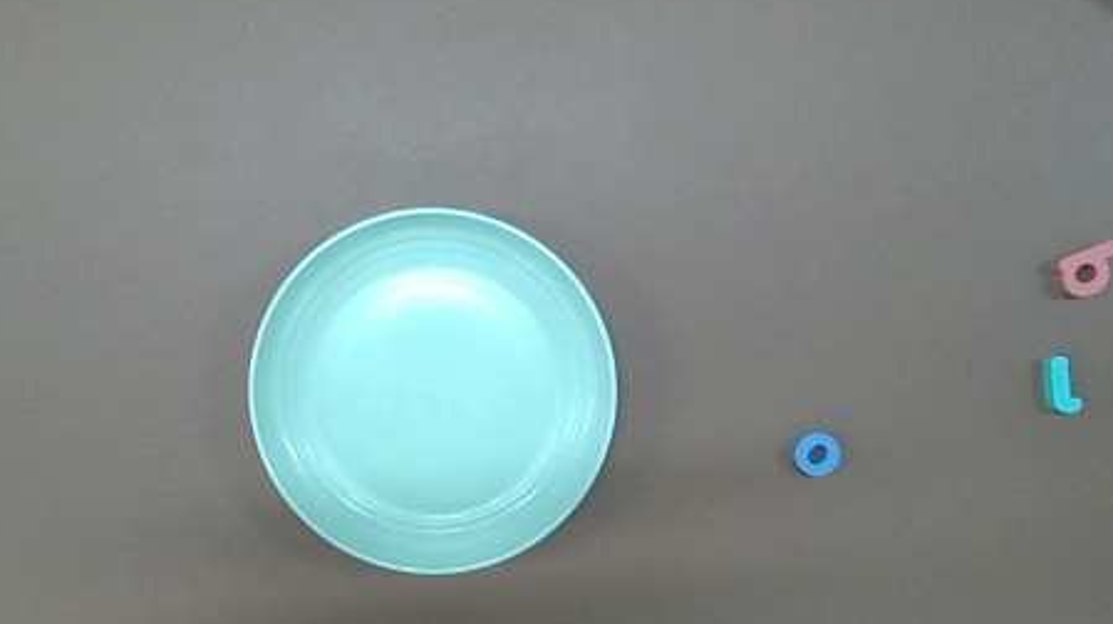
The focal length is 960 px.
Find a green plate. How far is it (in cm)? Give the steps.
Position in the image: (430, 360)
Edge pixels: (251, 391), (615, 391)
Apparent size = 615 - 251 = 364 px
Real size ≈ 19.5 cm
Distance = focal length × real size / apparent size = 960 × 19.5 / 364 = 51.4 cm
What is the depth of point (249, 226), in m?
0.531
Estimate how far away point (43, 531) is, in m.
0.557
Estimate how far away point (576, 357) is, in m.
0.522
